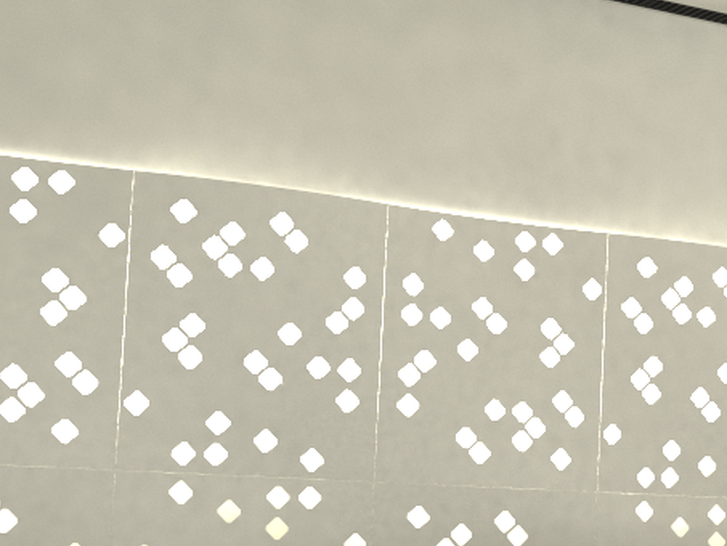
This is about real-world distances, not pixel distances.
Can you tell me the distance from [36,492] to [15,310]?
383mm

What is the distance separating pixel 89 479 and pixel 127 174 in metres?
0.67

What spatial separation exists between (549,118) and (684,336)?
0.66 m

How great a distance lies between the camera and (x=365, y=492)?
327cm

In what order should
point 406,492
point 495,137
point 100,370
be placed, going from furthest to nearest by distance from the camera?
point 495,137, point 406,492, point 100,370

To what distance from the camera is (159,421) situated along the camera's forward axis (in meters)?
3.13

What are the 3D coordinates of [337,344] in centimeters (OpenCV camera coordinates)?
(-6, 17, 329)

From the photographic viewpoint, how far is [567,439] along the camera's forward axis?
3.46 meters

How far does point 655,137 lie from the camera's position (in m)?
3.73

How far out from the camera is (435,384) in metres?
3.36

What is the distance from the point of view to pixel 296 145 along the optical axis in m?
3.37

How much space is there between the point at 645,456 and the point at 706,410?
0.84 feet

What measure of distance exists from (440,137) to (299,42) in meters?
0.41

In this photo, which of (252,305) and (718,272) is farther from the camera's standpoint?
(718,272)

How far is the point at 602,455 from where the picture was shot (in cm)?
350

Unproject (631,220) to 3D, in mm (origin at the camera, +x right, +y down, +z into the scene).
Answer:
(695, -135, 3674)

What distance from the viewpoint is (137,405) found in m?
3.17

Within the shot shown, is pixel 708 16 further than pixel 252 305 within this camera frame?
Yes

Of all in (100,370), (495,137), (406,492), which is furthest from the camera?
(495,137)

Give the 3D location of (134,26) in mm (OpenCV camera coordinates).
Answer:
(-507, -544, 3270)

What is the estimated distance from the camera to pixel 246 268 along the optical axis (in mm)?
3223

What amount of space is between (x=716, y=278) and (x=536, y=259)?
0.57m

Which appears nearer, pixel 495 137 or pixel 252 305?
pixel 252 305
